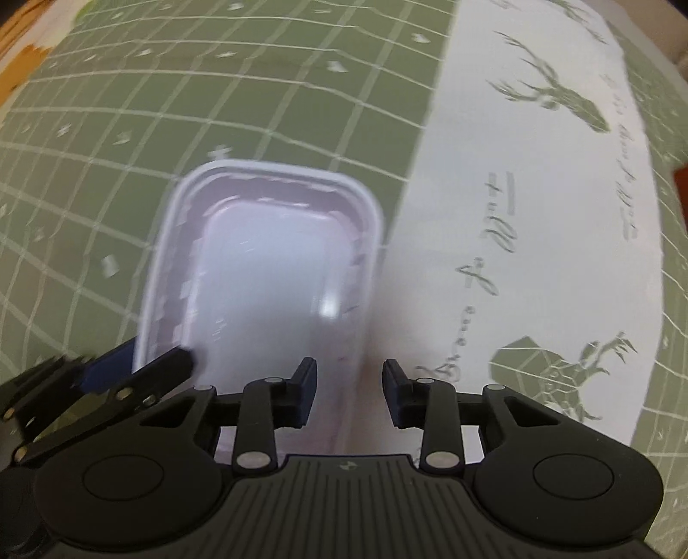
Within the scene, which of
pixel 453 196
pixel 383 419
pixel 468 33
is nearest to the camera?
pixel 383 419

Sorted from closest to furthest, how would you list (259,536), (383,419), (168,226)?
(259,536) < (168,226) < (383,419)

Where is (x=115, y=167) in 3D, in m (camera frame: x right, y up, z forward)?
(-0.179, 0.095, 0.184)

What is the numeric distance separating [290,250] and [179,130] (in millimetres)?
131

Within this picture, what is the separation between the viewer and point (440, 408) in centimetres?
8.1

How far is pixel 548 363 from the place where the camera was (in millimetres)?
196

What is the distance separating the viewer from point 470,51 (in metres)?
0.229

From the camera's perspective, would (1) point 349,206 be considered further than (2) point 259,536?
Yes

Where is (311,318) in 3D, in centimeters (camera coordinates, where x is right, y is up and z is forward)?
(-2.2, -1.6, 18.6)

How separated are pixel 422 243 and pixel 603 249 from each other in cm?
17.7

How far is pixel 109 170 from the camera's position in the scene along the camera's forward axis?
183mm

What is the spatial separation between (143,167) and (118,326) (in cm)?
11.5

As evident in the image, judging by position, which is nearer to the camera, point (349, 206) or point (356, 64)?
point (349, 206)

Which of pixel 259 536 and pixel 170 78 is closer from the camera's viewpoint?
pixel 259 536

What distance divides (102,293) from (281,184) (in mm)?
146

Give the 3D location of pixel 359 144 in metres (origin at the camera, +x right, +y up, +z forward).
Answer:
(0.007, 0.100, 0.202)

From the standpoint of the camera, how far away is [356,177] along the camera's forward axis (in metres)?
0.199

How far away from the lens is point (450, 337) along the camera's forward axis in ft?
0.633

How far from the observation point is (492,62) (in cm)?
23.0

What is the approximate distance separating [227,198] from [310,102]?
9.4 centimetres

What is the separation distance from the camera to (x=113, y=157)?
185 millimetres

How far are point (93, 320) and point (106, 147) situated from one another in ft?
0.457

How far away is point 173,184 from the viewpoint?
18.6cm
